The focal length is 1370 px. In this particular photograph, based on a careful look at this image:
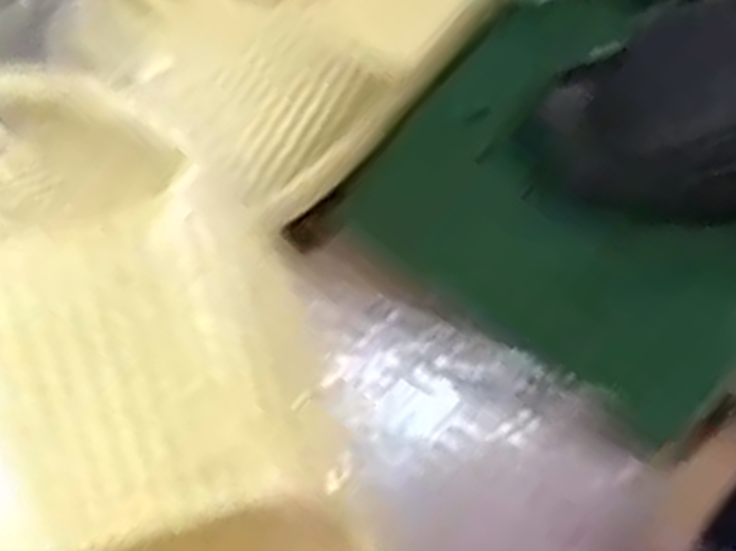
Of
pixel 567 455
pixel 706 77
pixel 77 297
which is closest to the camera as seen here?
pixel 77 297

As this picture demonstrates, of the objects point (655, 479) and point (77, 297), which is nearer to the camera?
point (77, 297)

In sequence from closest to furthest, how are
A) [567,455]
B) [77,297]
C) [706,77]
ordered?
[77,297], [567,455], [706,77]

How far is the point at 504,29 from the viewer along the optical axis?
75.0cm

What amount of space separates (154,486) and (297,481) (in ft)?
0.123

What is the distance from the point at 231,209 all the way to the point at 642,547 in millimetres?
266

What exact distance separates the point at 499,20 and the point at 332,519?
460mm

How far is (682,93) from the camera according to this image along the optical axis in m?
0.709

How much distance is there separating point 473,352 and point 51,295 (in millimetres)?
274

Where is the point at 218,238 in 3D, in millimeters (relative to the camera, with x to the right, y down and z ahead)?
(-38, -10, 359)

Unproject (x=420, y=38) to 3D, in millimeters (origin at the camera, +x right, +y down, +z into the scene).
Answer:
(28, -125, 719)

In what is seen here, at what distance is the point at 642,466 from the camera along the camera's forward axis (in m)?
0.563

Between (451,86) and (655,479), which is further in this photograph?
(451,86)

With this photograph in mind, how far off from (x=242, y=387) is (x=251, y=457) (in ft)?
0.060

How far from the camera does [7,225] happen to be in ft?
1.143

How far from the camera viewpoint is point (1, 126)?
36.2 centimetres

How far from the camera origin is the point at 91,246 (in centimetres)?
34.7

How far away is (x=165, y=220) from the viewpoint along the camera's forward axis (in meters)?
0.349

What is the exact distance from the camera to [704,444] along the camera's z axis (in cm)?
57.4

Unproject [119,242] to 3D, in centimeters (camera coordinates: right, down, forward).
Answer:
(-6.1, -0.8, 34.7)

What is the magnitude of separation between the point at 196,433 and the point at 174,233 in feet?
0.168

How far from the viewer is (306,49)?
0.675 metres
